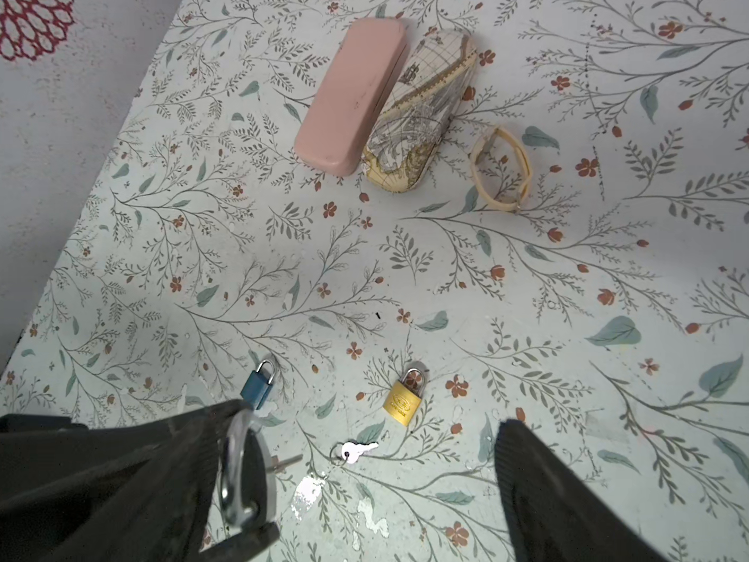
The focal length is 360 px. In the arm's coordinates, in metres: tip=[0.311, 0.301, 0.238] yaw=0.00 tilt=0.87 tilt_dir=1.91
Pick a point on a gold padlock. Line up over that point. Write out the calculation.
Gold padlock: at (404, 396)
Spot straight below the gripper: (454, 394)
Gap right in the image ~ -0.038 m
Gap up in the image ~ -0.002 m
Image right, in the arm's axes = (cos(yaw), sin(yaw)) = (cos(0.00), sin(0.00)) = (1.000, 0.000)
Image up, in the arm's axes = (-sin(yaw), cos(yaw)) = (0.000, 1.000)
Move = gap right * image right + gap up * image up = -0.038 * (1.000, 0.000) + (-0.002) * (0.000, 1.000) = (-0.038, -0.002) m
New position = tip + move = (0.311, 0.301) + (-0.038, -0.002) = (0.273, 0.299) m
Length of the move = sqrt((-0.038)**2 + (-0.002)**2) = 0.038 m
Lined up before the move (within 0.02 m)? 0.038 >= 0.02, so no
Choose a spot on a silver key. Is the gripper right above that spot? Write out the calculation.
Silver key: at (355, 448)
Spot straight below the gripper: (454, 394)
Gap right in the image ~ -0.085 m
Gap up in the image ~ -0.041 m
Image right, in the arm's axes = (cos(yaw), sin(yaw)) = (cos(0.00), sin(0.00)) = (1.000, 0.000)
Image up, in the arm's axes = (-sin(yaw), cos(yaw)) = (0.000, 1.000)
Move = gap right * image right + gap up * image up = -0.085 * (1.000, 0.000) + (-0.041) * (0.000, 1.000) = (-0.085, -0.041) m
New position = tip + move = (0.311, 0.301) + (-0.085, -0.041) = (0.226, 0.260) m
Length of the move = sqrt((-0.085)**2 + (-0.041)**2) = 0.094 m
Lined up (within 0.02 m)? 0.094 >= 0.02, so no
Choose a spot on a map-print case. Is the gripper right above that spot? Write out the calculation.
Map-print case: at (419, 110)
Spot straight below the gripper: (454, 394)
Gap right in the image ~ -0.004 m
Gap up in the image ~ 0.228 m
Image right, in the arm's axes = (cos(yaw), sin(yaw)) = (cos(0.00), sin(0.00)) = (1.000, 0.000)
Image up, in the arm's axes = (-sin(yaw), cos(yaw)) = (0.000, 1.000)
Move = gap right * image right + gap up * image up = -0.004 * (1.000, 0.000) + 0.228 * (0.000, 1.000) = (-0.004, 0.228) m
New position = tip + move = (0.311, 0.301) + (-0.004, 0.228) = (0.307, 0.529) m
Length of the move = sqrt((-0.004)**2 + 0.228**2) = 0.228 m
Lined up (within 0.02 m)? 0.228 >= 0.02, so no
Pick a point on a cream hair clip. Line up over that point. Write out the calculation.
Cream hair clip: at (501, 170)
Spot straight below the gripper: (454, 394)
Gap right in the image ~ 0.059 m
Gap up in the image ~ 0.176 m
Image right, in the arm's axes = (cos(yaw), sin(yaw)) = (cos(0.00), sin(0.00)) = (1.000, 0.000)
Image up, in the arm's axes = (-sin(yaw), cos(yaw)) = (0.000, 1.000)
Move = gap right * image right + gap up * image up = 0.059 * (1.000, 0.000) + 0.176 * (0.000, 1.000) = (0.059, 0.176) m
New position = tip + move = (0.311, 0.301) + (0.059, 0.176) = (0.370, 0.477) m
Length of the move = sqrt(0.059**2 + 0.176**2) = 0.186 m
Lined up before the move (within 0.02 m)? 0.186 >= 0.02, so no
